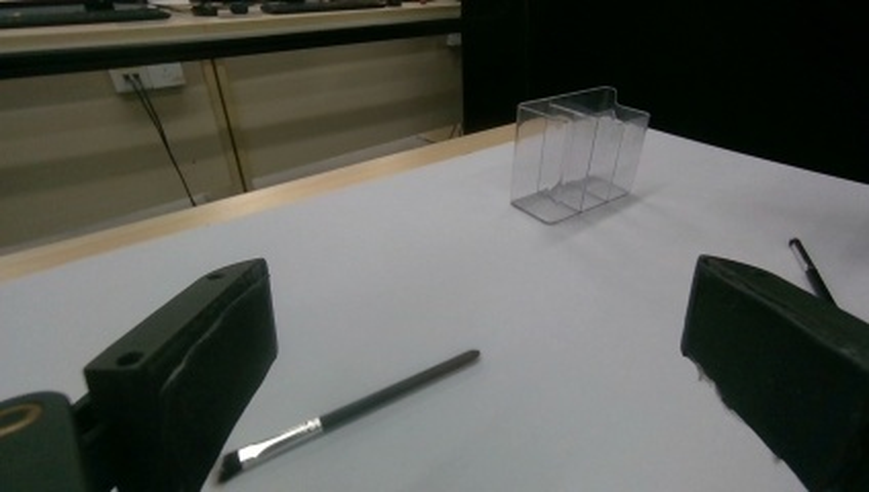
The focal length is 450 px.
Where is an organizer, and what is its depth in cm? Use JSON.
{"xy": [578, 154], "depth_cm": 39.2}
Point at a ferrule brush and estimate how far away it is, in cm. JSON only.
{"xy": [351, 411], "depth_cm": 24.2}
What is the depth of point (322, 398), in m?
0.25
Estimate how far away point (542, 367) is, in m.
0.27
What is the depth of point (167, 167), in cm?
132.6
